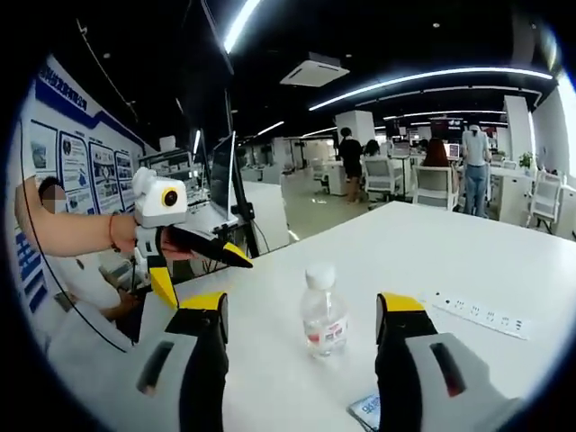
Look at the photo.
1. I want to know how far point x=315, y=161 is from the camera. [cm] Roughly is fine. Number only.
519
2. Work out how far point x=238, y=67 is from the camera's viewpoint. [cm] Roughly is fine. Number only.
241
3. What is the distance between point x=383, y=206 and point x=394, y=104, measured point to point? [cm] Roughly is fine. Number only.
536
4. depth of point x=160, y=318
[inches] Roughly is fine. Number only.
12
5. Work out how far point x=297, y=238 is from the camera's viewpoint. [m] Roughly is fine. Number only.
2.54
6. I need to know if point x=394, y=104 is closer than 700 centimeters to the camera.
yes
